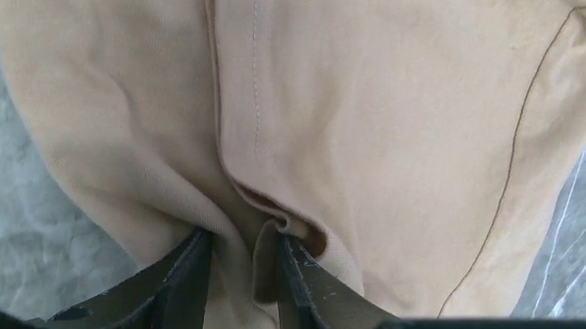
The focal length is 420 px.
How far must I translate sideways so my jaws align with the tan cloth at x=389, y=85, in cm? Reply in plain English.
Probably 6.1 cm to the right.
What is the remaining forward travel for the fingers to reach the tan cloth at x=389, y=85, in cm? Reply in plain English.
About 6.5 cm, forward only.
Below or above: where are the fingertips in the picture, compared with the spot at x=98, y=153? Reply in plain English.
The fingertips appear below the spot at x=98, y=153 in the picture.
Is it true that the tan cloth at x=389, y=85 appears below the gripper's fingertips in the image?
No.
